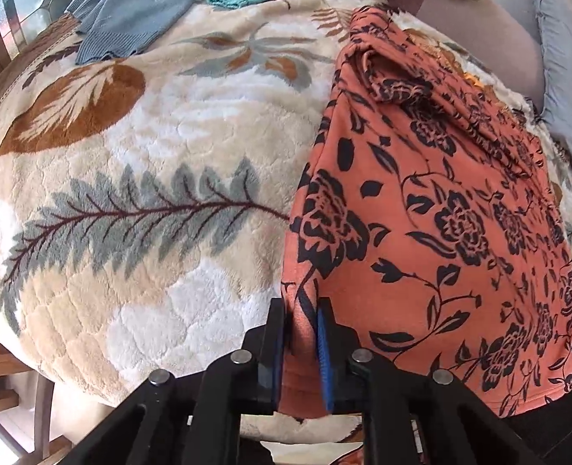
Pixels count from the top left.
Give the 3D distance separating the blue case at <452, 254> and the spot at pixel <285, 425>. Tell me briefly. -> The camera can't see the blue case from here.
Point to a leaf-patterned blanket. -> <147, 182>
Find the distance between the spot at pixel <289, 173> and the camera. Tell me briefly. -> Somewhere near 17.1 cm.
Estimate how far from the lens the spot at pixel <246, 95> is. Tell me briefly. -> 18.1 cm or so.
